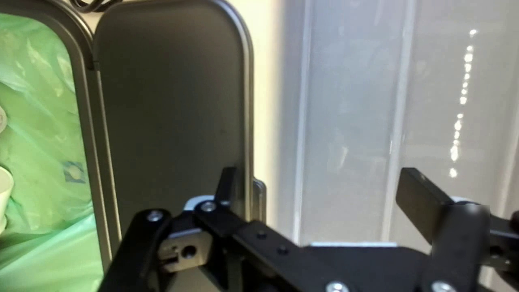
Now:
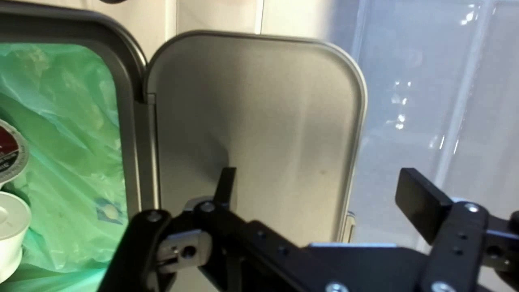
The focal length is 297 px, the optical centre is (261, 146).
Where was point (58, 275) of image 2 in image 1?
[34, 238]
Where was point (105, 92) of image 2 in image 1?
[62, 63]
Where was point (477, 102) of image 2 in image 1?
[415, 74]
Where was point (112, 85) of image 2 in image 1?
[67, 58]
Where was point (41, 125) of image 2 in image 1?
[16, 100]
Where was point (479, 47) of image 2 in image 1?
[409, 25]
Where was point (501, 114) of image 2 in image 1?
[438, 82]
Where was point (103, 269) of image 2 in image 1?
[71, 227]
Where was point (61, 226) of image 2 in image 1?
[36, 192]
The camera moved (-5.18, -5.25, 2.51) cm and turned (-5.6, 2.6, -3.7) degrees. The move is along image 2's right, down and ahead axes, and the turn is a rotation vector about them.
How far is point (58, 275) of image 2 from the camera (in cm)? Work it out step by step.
Same point in image 1: (34, 238)
Lens distortion: small
Without the rotation = (34, 238) rotated by (5.6, -2.6, 3.7) degrees = (13, 194)
Shift in y = 194 - 275 = -81 px
Pixels from centre = 194 - 146 = 48 px
Depth = (focal length * move down - pixels from centre * move ahead) / shift = (297 * (-5.25) - 48 * 2.51) / (-81) = (-1559.25 - 120.48) / (-81) = -1679.73 / (-81) = 20.7 cm
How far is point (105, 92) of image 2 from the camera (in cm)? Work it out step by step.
Same point in image 1: (62, 63)
Lens distortion: small
Without the rotation = (62, 63) rotated by (5.6, -2.6, 3.7) degrees = (41, 13)
Shift in y = 13 - 92 = -79 px
Pixels from centre = 13 - 146 = -133 px
Depth = (focal length * move down - pixels from centre * move ahead) / shift = (297 * (-5.25) - (-133) * 2.51) / (-79) = (-1559.25 - (-333.83)) / (-79) = -1225.42 / (-79) = 15.5 cm
